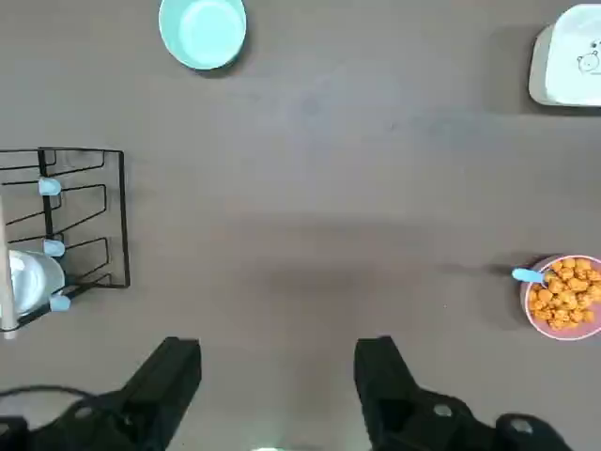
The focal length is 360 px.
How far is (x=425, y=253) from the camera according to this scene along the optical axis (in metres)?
0.588

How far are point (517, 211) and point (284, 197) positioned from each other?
1.212 ft

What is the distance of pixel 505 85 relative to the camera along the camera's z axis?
0.531 m

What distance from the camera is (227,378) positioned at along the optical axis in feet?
2.124

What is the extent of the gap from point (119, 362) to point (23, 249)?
253mm

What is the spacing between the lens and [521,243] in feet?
1.901

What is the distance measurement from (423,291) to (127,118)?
21.59 inches

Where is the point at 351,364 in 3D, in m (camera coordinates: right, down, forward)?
(0.084, 0.234, 0.631)

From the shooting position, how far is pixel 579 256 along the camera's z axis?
52.4cm

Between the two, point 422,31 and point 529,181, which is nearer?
point 422,31

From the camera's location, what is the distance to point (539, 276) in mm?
529

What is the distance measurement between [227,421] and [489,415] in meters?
0.475

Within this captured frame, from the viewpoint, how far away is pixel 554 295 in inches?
22.11

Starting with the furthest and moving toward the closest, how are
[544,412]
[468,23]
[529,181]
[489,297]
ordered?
[544,412] → [489,297] → [529,181] → [468,23]

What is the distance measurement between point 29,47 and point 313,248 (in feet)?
1.730

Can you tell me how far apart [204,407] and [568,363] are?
0.647 metres

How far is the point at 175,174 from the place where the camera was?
574mm

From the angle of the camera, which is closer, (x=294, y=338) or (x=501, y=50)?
(x=501, y=50)

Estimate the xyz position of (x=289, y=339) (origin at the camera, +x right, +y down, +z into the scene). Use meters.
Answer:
(-0.024, 0.191, 0.628)

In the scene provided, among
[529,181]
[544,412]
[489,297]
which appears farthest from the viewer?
[544,412]

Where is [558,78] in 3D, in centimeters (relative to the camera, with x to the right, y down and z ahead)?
(33.1, -19.6, 46.7)

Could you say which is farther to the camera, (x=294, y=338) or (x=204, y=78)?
(x=294, y=338)

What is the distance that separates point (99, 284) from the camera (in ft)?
2.004
